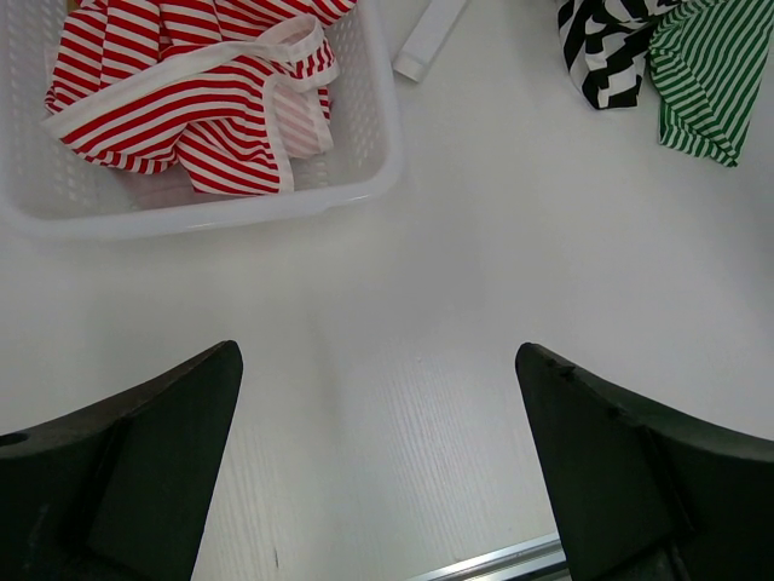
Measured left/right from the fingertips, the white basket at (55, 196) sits 23.1 cm to the left.
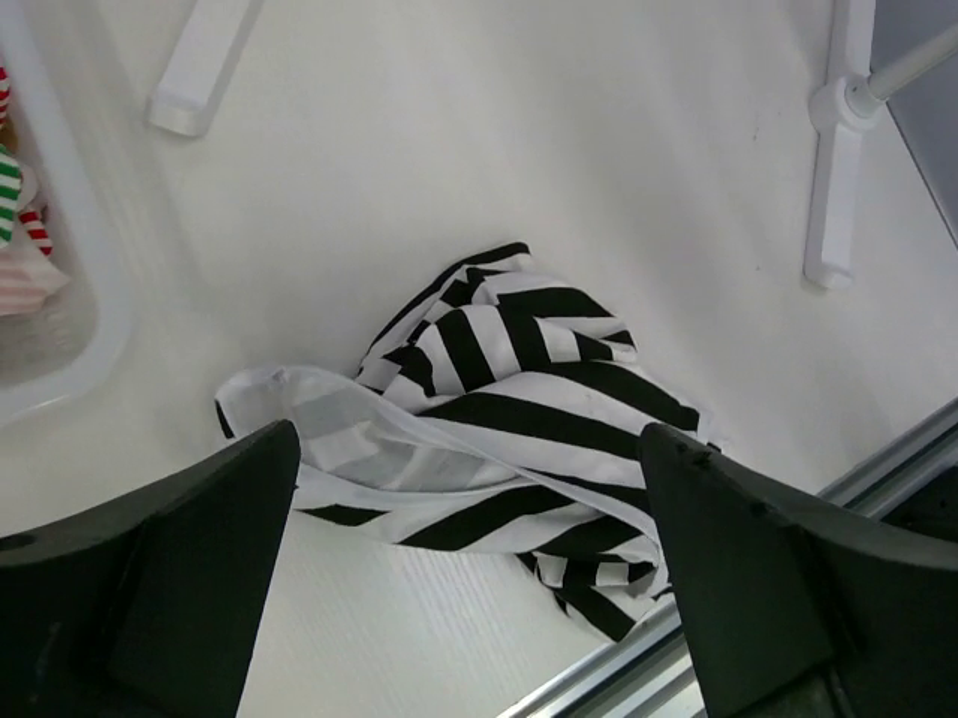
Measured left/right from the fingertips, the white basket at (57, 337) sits 23.8 cm to the left.
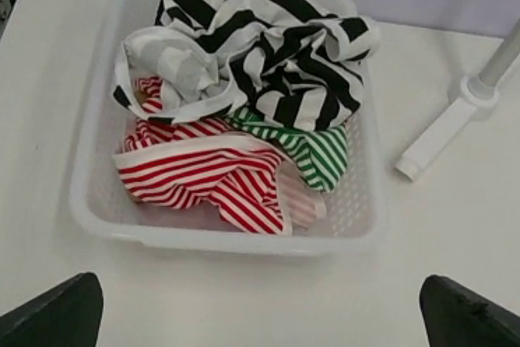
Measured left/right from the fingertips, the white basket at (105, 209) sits 14.1 cm to the left.
